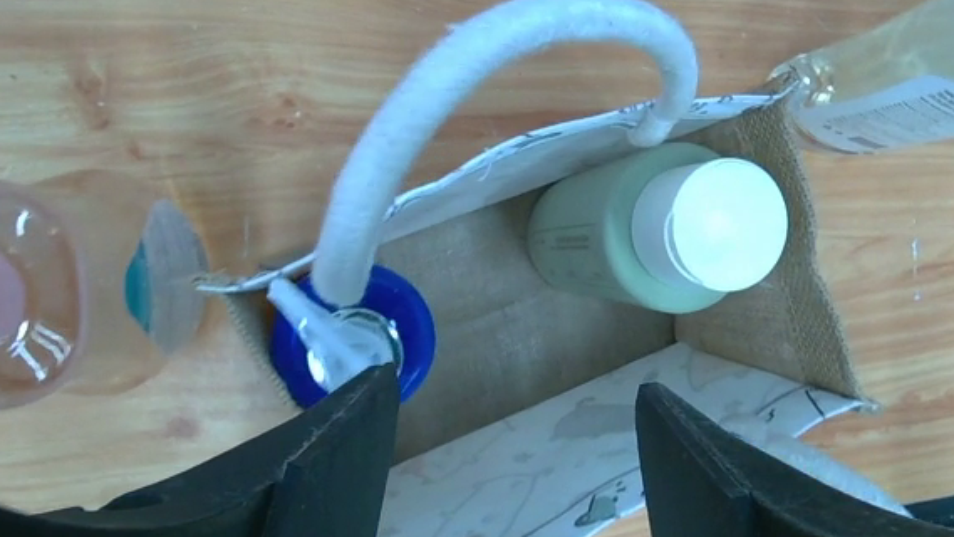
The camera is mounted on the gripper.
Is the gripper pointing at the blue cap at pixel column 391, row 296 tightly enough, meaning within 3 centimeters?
No
